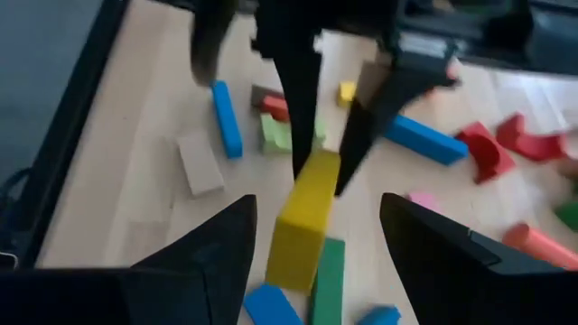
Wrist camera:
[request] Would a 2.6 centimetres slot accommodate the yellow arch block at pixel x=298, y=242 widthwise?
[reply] yes
